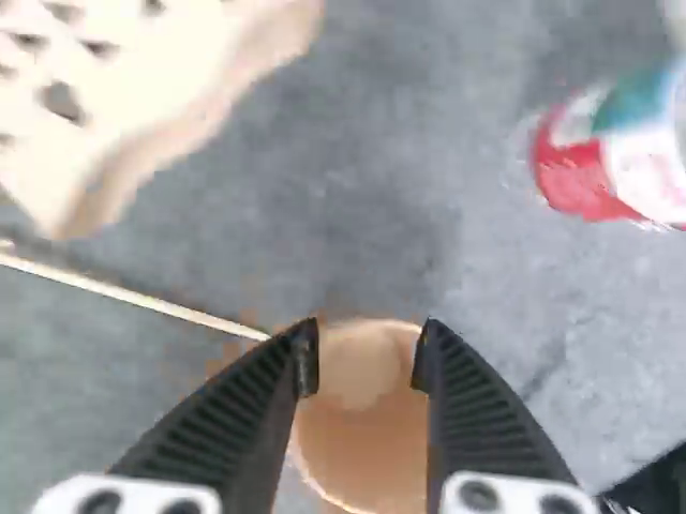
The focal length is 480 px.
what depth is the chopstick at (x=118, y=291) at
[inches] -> 9.6 in
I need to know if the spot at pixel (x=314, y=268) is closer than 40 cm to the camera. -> yes
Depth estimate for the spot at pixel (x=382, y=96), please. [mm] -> 259 mm
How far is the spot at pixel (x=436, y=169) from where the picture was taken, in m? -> 0.268 m
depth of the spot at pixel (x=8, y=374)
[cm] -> 24.1 cm
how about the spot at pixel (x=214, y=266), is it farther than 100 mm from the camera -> yes
